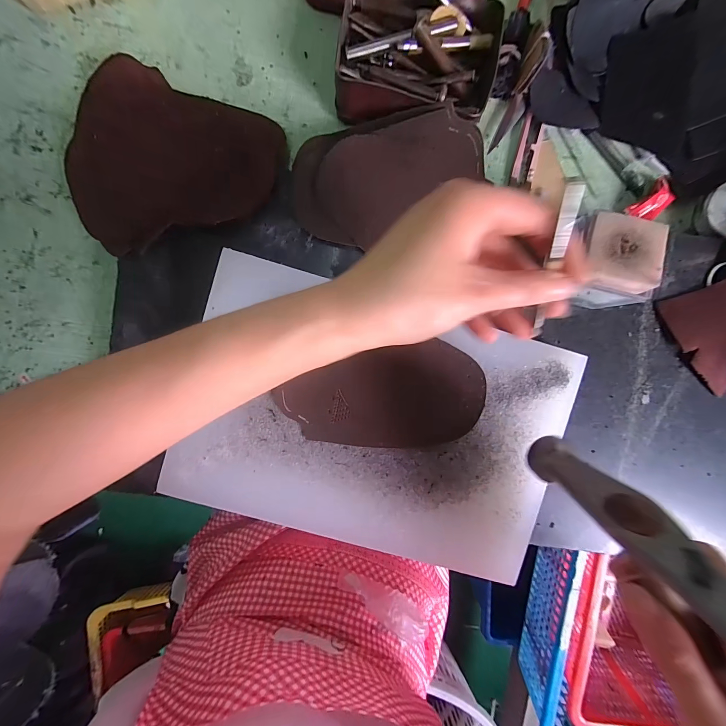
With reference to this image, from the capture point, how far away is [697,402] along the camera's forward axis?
0.910 ft

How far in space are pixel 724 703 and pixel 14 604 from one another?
139.5cm

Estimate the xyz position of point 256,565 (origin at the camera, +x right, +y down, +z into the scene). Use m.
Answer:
(-0.115, 0.219, 0.333)

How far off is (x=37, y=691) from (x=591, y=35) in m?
1.574

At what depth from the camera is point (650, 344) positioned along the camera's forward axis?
0.277 metres

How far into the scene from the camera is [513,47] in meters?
0.260

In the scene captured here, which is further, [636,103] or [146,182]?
[636,103]

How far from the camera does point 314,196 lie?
25.5 centimetres

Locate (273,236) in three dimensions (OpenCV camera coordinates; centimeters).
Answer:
(-7.7, -10.8, 26.5)

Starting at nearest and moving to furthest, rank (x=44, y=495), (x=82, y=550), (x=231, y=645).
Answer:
1. (x=44, y=495)
2. (x=231, y=645)
3. (x=82, y=550)

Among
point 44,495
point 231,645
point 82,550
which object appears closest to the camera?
point 44,495

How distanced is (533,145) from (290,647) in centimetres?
46.4

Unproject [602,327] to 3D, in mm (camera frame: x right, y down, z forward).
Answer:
(214, -32, 276)

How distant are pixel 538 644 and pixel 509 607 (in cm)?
6.5

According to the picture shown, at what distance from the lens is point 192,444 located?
0.788 feet

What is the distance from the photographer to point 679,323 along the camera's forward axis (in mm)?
271

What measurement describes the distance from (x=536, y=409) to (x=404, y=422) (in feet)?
0.351

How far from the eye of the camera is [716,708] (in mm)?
136

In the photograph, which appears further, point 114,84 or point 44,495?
point 114,84

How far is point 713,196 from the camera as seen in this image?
0.276 m

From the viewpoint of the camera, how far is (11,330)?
0.285 metres

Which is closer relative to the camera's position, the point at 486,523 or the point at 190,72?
the point at 486,523

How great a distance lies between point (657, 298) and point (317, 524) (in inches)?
13.97
